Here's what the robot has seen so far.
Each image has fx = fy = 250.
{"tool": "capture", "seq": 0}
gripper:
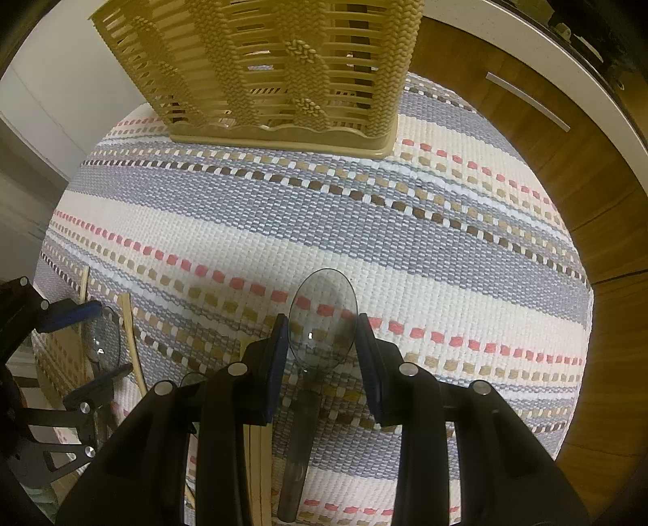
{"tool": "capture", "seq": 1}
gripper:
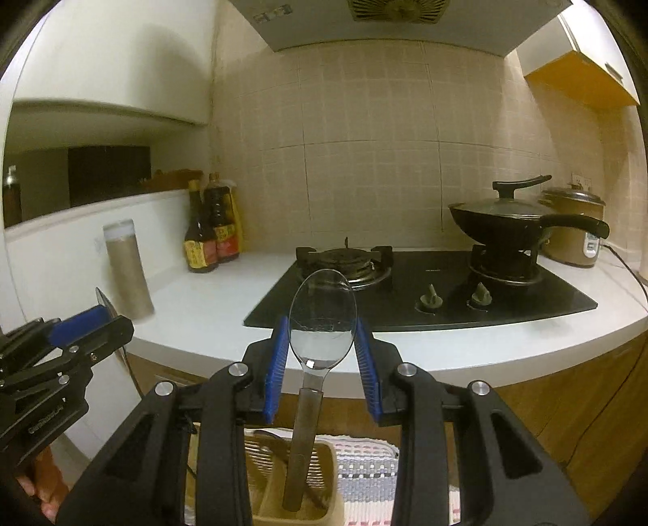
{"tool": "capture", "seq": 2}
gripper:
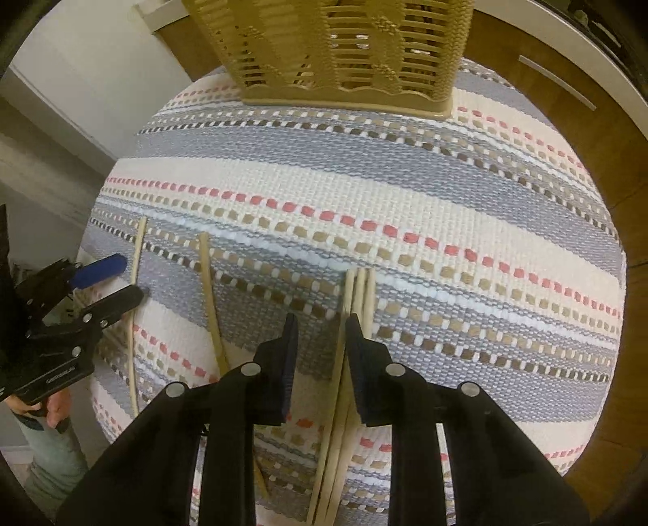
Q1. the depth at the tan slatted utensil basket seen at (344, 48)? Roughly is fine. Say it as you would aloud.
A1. One hundred seven millimetres.

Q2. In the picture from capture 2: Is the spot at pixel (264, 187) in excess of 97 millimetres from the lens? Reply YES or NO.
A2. YES.

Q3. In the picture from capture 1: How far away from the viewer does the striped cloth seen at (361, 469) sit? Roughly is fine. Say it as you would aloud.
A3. Two hundred twenty millimetres.

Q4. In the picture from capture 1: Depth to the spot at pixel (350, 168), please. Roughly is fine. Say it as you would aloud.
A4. Seven hundred fifty-one millimetres.

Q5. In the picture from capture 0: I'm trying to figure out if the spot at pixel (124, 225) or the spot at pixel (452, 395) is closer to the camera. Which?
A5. The spot at pixel (452, 395).

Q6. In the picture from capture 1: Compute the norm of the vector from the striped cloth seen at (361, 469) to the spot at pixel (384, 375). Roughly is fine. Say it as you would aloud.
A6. Two hundred fifty-seven millimetres.

